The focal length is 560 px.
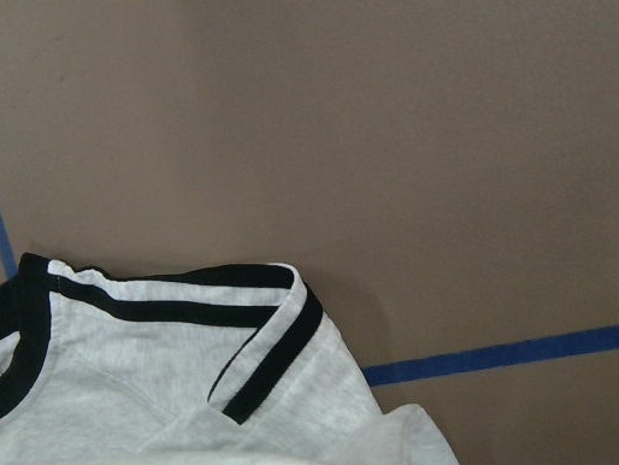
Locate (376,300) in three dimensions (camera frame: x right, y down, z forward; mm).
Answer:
(31, 32, 256)

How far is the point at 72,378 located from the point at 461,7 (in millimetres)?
280

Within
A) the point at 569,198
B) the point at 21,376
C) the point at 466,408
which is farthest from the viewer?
the point at 21,376

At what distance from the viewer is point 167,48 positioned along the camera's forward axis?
0.919 ft

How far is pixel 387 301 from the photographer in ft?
0.83

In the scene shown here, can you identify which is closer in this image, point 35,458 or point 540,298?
point 540,298

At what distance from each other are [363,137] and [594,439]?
16.4 centimetres

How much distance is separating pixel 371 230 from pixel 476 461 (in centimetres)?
11.5

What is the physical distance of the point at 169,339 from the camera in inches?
11.59

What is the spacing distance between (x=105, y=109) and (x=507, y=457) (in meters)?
0.26

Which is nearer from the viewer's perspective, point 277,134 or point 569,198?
point 569,198

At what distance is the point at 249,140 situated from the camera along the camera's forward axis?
27.0 centimetres

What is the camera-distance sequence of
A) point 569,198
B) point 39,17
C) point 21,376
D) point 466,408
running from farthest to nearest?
point 21,376 > point 39,17 > point 466,408 > point 569,198

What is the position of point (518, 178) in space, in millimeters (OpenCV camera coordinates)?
(87, -22, 231)

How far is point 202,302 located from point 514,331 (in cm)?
15.0

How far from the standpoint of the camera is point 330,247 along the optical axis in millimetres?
261

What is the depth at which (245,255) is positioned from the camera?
10.89 inches

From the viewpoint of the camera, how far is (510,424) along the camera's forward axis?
0.24 m

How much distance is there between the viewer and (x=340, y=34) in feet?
0.82

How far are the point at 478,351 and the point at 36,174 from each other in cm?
25.3

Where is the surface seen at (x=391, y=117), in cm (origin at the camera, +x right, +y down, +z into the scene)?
(3.6, -5.1, 24.6)

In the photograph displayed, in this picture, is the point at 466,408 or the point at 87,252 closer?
the point at 466,408

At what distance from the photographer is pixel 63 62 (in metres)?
0.30
